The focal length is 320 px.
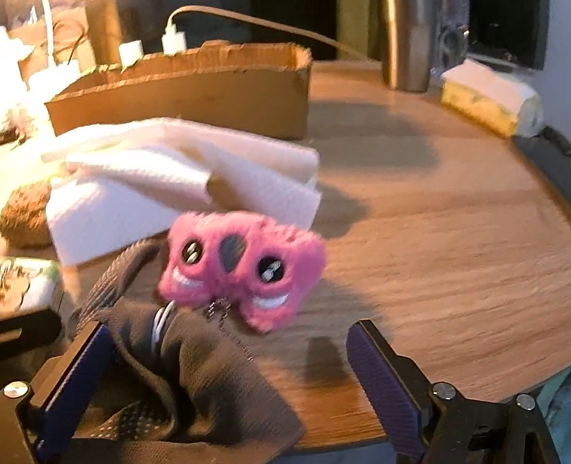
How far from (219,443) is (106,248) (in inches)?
4.98

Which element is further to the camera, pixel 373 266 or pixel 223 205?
pixel 223 205

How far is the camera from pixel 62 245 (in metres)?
0.149

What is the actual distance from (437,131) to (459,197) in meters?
0.125

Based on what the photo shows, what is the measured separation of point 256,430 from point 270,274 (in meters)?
0.066

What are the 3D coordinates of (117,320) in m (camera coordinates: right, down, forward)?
(-0.062, 0.034, 0.108)

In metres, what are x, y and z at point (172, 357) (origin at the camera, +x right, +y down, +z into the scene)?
(-0.038, 0.044, 0.102)

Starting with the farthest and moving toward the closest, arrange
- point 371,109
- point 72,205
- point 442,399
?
point 371,109, point 72,205, point 442,399

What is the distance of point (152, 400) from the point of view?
10.1cm

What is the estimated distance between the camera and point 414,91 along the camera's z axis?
0.407m

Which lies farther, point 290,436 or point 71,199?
point 71,199

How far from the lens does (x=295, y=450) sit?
10.1 cm

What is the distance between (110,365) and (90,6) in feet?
2.245

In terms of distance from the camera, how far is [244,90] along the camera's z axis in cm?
24.7

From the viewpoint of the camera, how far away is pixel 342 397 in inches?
4.59

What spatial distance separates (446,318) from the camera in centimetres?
14.3

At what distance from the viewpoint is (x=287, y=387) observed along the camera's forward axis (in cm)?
12.0

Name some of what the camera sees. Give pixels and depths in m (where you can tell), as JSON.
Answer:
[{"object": "dark mesh cloth", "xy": [181, 394]}, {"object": "fluffy pink toy", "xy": [239, 273], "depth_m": 0.136}, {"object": "round wooden table", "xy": [444, 224], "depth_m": 0.196}]
